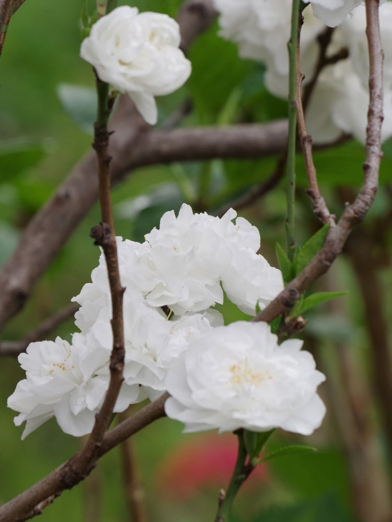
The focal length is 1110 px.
(1) To pick up the white blossom cluster at pixel x=177, y=337, how wide is it across, in centimetres?
Solution: 8.3cm
(2) Can you tell how far the white flower at pixel x=245, y=382 is from the camera, in centimetres?
Solution: 30.1cm
(3) Length of the white flower at pixel x=245, y=382, in centimetres?
Solution: 4.1cm
(4) For this image, determine the depth of the thin twig at pixel x=114, y=275. Give it in centimetres.
Solution: 29.9cm
